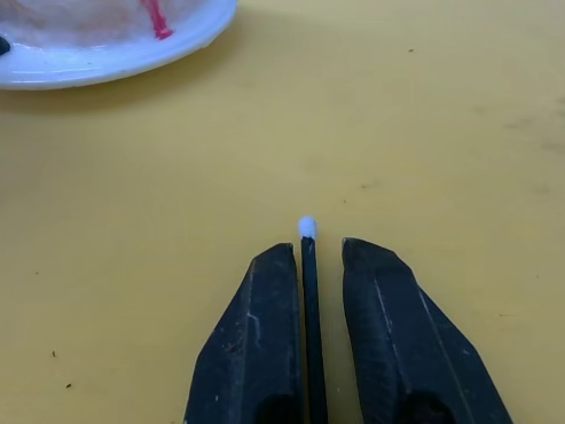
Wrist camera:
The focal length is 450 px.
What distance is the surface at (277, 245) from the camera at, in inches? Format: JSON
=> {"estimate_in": 3.7}
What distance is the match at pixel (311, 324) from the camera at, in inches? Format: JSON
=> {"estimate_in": 3.5}
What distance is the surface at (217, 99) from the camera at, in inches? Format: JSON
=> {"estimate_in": 6.2}
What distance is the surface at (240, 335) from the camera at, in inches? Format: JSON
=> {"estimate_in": 2.7}
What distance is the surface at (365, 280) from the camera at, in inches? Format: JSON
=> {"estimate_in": 3.2}
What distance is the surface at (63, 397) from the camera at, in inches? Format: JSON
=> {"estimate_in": 3.4}
